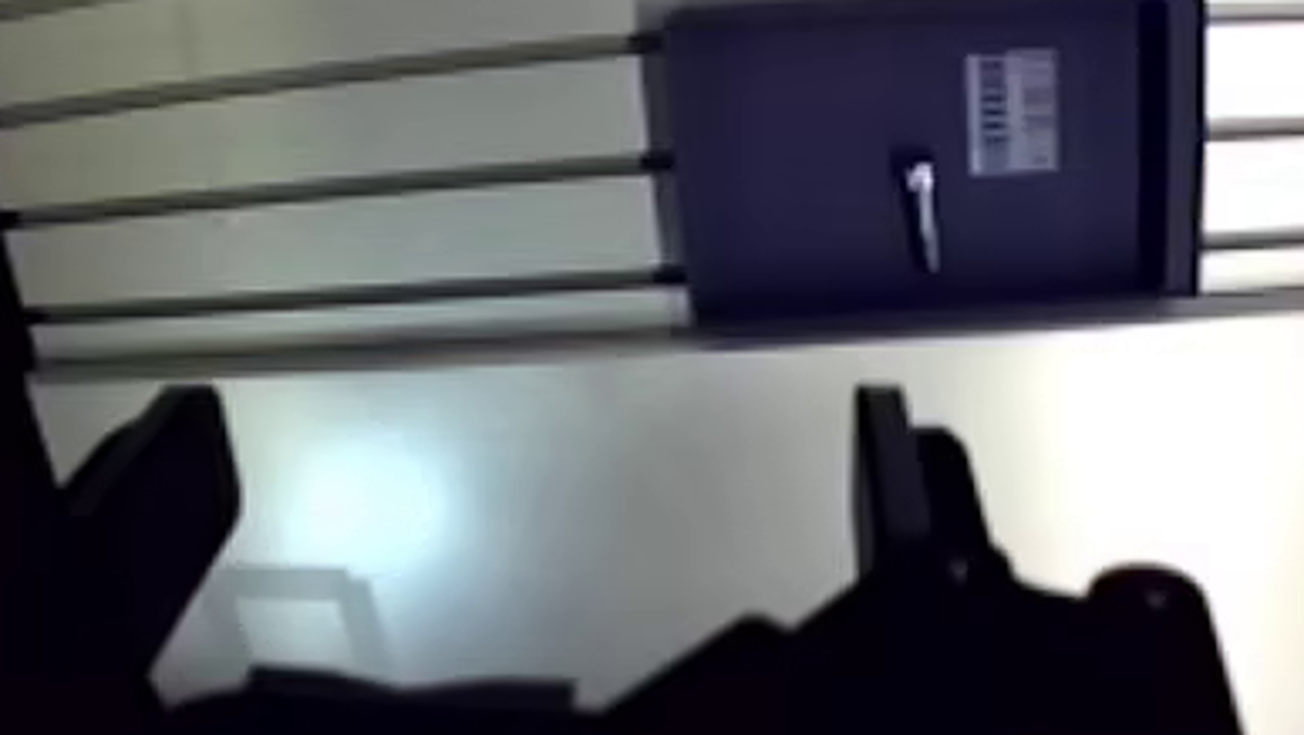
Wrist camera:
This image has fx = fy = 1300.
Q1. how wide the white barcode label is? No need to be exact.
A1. 4 cm.

